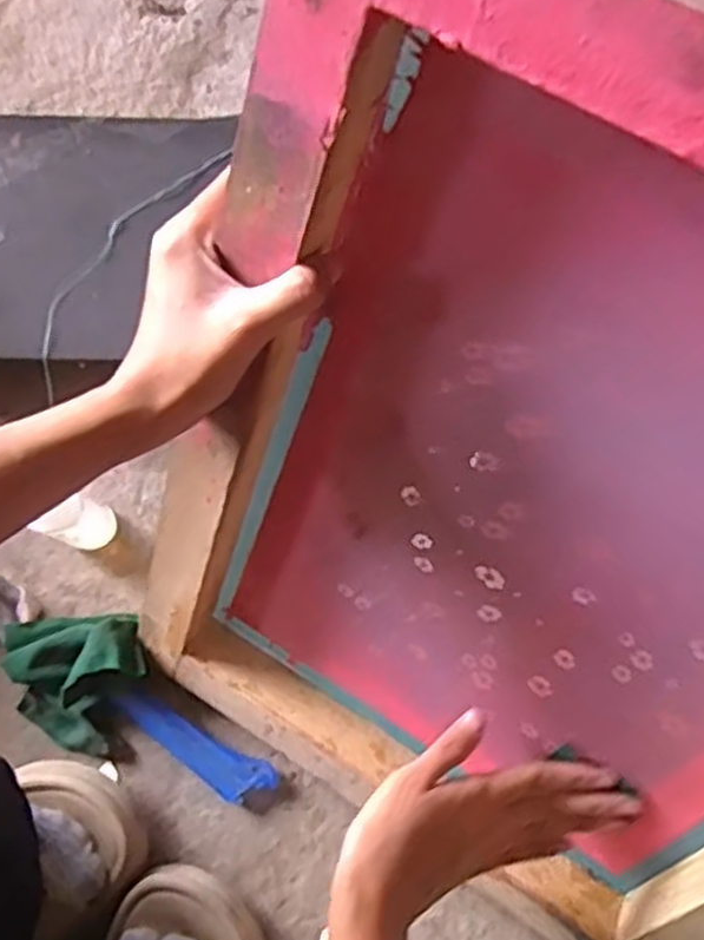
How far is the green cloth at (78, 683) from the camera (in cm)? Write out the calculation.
Endpoints: (1, 665), (147, 665)
Physical span ≈ 9.5 cm
Apparent span = 147 − 1 = 146 px
Focal length ≈ 850 px
Depth = focal length × physical span ÷ apparent span = 850 × 9.5 ÷ 146 = 55.3 cm
